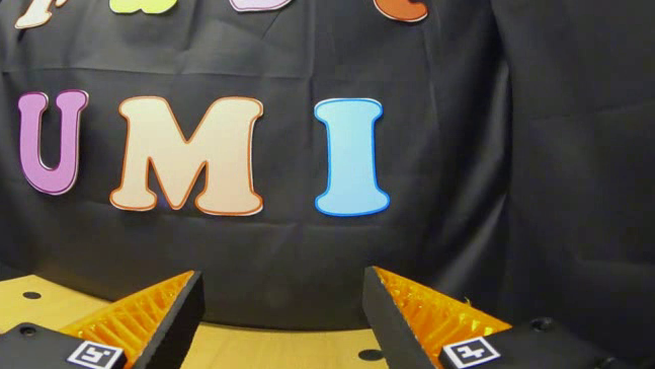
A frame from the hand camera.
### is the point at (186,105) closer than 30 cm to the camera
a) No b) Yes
a) No

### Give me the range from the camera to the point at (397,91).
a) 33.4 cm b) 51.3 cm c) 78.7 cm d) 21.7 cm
c) 78.7 cm

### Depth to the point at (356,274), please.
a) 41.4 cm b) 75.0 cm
b) 75.0 cm

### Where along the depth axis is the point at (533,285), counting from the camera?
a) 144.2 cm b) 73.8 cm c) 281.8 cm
b) 73.8 cm

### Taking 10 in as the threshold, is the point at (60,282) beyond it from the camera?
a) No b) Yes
b) Yes

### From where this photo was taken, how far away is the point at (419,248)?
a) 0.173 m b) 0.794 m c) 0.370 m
b) 0.794 m

